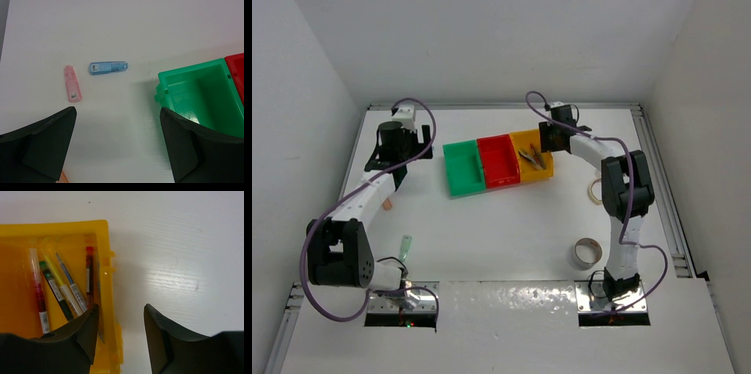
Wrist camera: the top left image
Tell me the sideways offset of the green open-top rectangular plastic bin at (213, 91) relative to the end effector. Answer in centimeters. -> 18.8 cm to the right.
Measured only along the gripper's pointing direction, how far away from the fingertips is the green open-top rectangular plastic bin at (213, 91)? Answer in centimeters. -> 10.8 cm.
